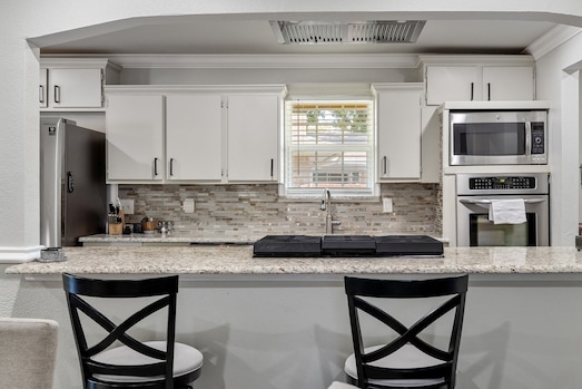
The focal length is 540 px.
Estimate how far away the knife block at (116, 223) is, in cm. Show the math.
Edges: (120, 207), (120, 235)
Actual size ≈ 23.1 cm
Size in pixels = 235 - 207 = 28 px
Distance = focal length * actual size / size in pixels = 540 * 23.1 / 28 = 445.5 cm
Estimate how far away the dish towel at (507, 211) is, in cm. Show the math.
Edges: (488, 211), (526, 212)
Actual size ≈ 27.5 cm
Size in pixels = sqrt((526 - 488)^2 + (212 - 211)^2) = 38 px
Distance = focal length * actual size / size in pixels = 540 * 27.5 / 38 = 390.8 cm
